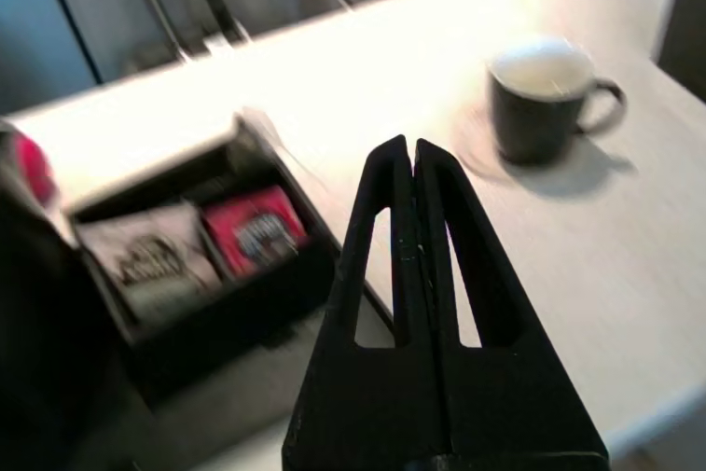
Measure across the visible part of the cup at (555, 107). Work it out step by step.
Physical size ≈ 10.0 cm
Endpoints: (534, 42), (569, 147)
Size in the image = √((569 − 534)² + (147 − 42)²) = 111 px
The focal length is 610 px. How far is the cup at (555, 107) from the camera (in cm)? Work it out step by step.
Distance = focal length × physical size / size in the image = 610 × 10.0 / 111 = 55.0 cm
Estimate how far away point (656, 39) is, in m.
0.703
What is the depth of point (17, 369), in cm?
38.5
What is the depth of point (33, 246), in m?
0.376
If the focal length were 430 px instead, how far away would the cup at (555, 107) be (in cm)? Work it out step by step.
Distance = focal length × physical size / size in the image = 430 × 10.0 / 111 = 38.7 cm
